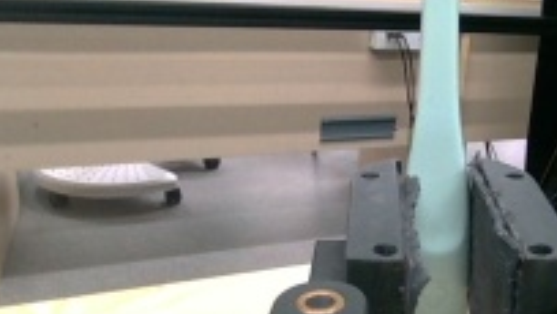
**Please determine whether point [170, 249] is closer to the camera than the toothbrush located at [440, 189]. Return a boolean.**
false

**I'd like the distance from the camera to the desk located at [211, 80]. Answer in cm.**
147.3 cm

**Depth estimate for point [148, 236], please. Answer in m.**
1.867 m

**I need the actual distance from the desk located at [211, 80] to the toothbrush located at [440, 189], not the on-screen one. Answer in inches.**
54.8 in

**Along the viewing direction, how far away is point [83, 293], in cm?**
156.5 cm

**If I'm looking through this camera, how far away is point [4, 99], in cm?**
139.3 cm

